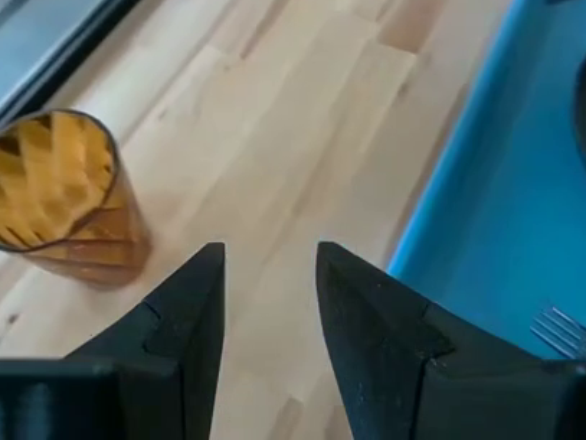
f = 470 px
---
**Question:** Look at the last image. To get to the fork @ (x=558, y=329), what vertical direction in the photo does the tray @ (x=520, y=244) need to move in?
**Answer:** down

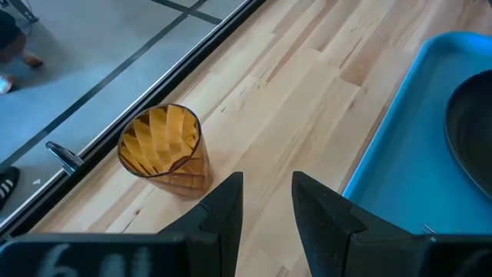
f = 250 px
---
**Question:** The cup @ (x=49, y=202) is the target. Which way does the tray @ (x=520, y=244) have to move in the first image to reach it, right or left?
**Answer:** left

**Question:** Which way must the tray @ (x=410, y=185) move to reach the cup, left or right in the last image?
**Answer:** left

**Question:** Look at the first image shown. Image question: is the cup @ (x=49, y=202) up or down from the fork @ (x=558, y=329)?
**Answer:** up

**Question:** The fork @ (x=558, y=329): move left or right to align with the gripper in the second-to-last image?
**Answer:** left

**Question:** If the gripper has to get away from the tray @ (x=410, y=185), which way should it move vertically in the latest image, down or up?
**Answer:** up

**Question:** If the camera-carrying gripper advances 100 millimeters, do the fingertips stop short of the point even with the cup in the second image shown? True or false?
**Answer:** true

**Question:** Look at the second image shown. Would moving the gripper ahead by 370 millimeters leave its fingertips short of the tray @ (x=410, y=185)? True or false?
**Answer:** false

